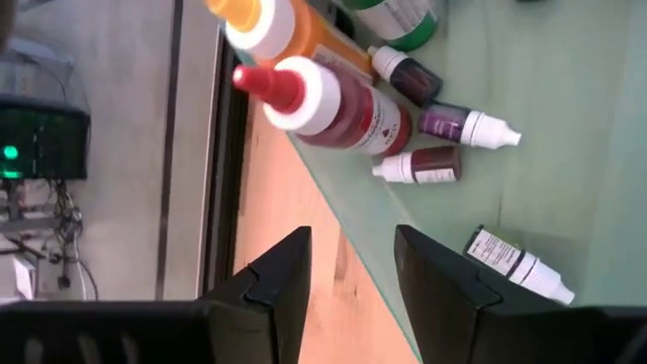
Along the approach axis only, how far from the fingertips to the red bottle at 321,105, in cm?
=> 2.3
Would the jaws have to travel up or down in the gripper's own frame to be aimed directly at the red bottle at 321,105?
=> up
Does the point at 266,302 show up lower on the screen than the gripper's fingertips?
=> yes
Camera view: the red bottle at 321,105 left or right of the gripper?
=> left
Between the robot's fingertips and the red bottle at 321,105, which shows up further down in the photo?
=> the robot's fingertips
